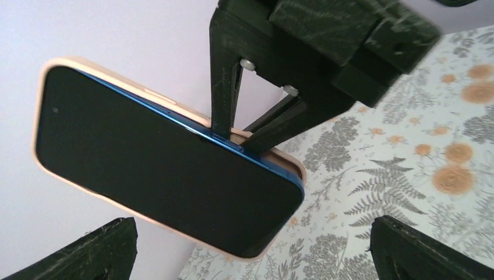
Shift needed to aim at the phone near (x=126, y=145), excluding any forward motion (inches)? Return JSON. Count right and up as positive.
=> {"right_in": -3, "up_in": 0}
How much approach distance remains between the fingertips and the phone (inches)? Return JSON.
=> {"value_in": 2}
